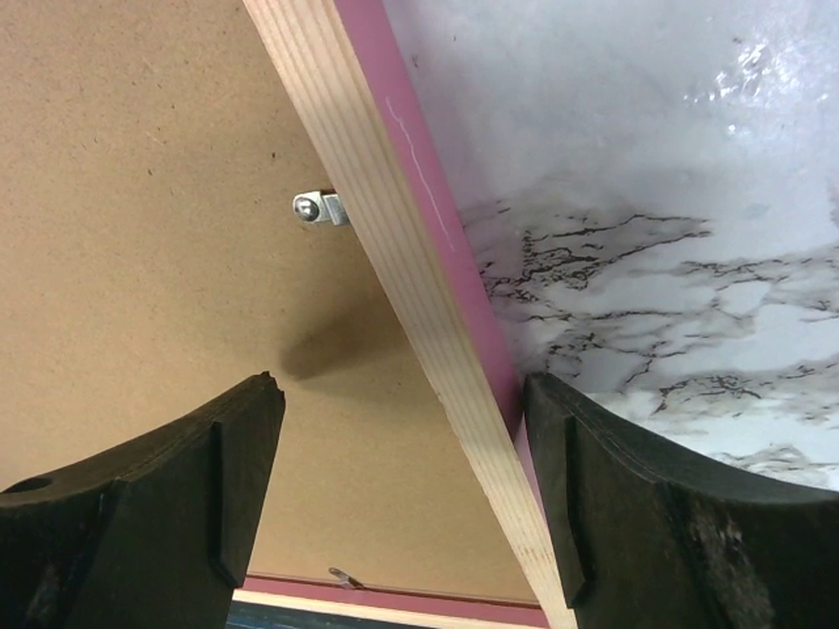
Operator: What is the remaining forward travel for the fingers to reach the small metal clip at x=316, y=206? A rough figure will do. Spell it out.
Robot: Two centimetres
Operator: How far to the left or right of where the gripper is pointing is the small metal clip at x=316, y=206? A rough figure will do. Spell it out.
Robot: Left: two centimetres
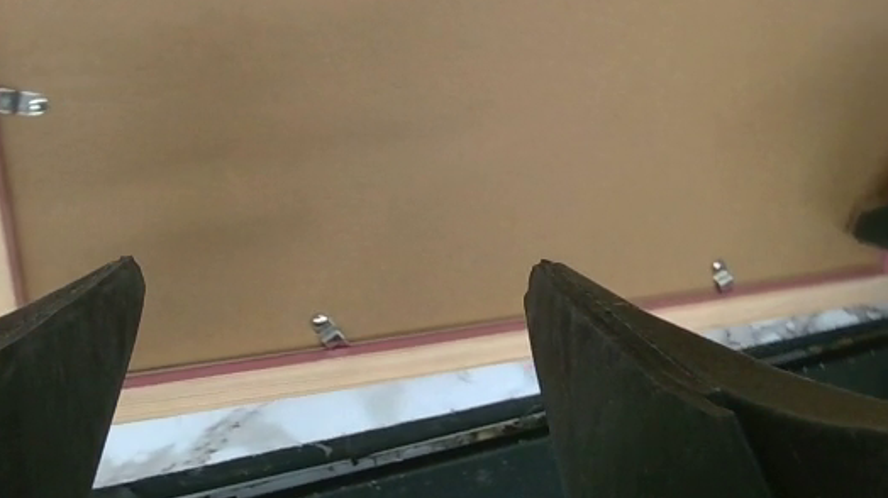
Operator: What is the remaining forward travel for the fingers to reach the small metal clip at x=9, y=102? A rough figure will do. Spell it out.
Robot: Nine centimetres
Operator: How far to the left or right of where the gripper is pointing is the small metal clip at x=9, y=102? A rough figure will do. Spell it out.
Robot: Left: twelve centimetres
